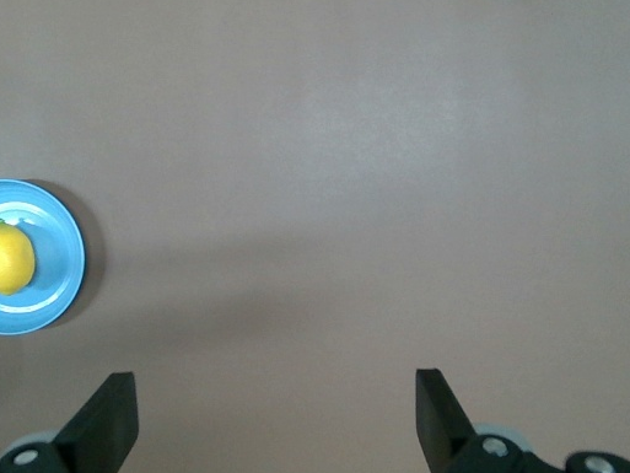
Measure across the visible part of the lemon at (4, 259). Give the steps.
Real span: about 8.5 cm
Edges: (4, 224), (4, 294)
Span in the image = 294 - 224 = 70 px
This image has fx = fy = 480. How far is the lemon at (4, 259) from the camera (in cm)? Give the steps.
Depth = focal length * real span / span in the image = 480 * 8.5 / 70 = 58.3 cm
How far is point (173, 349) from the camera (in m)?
0.625
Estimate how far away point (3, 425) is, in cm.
62.9
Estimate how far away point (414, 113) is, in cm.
61.0
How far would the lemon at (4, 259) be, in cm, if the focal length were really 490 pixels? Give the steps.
Depth = focal length * real span / span in the image = 490 * 8.5 / 70 = 59.5 cm
